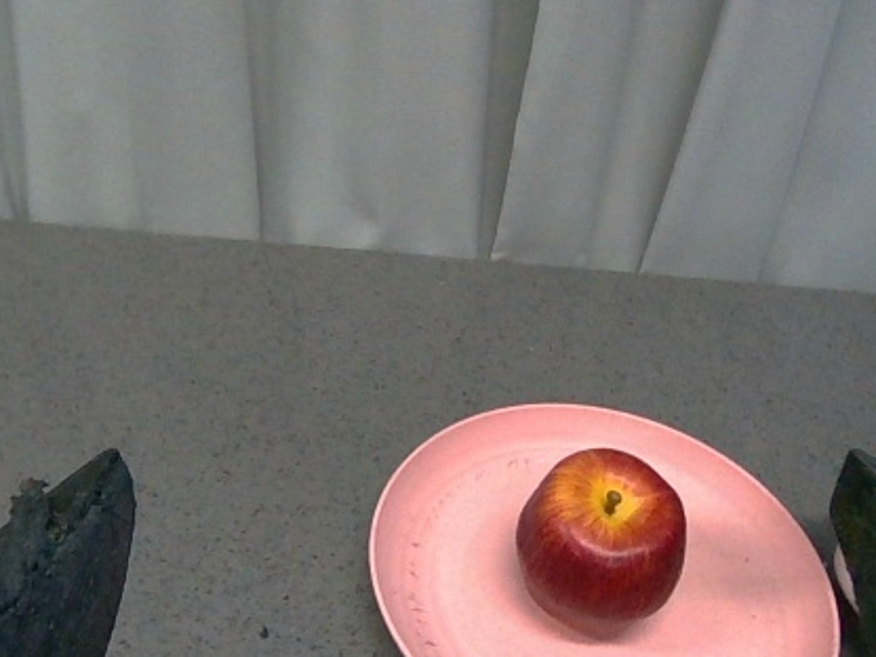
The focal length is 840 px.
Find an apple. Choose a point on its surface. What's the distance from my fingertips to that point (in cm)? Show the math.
Where the fingertips would meet: pixel (481, 477), depth ~ 10.2 cm
Apple: pixel (601, 533), depth ~ 37.2 cm
Ahead = object depth - fingertip depth = 37.2 - 10.2 = 27.0 cm
Right of the fingertips ~ 8.0 cm
Down from the fingertips ~ 7.4 cm
Total distance = sqrt(ahead**2 + right**2 + down**2) = sqrt(27.0**2 + 8.0**2 + 7.4**2) = 29.1 cm
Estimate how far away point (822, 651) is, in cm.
38.5
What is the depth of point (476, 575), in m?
0.431
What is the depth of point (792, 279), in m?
0.717
